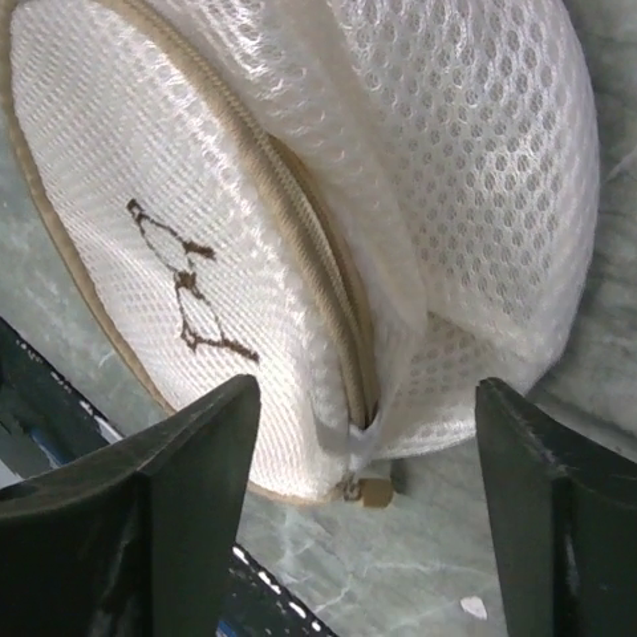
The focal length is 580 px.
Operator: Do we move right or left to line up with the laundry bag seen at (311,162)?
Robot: left
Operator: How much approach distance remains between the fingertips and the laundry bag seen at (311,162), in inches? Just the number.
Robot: 0.6
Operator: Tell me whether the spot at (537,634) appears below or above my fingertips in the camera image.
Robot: below
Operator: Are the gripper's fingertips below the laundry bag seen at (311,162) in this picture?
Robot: yes
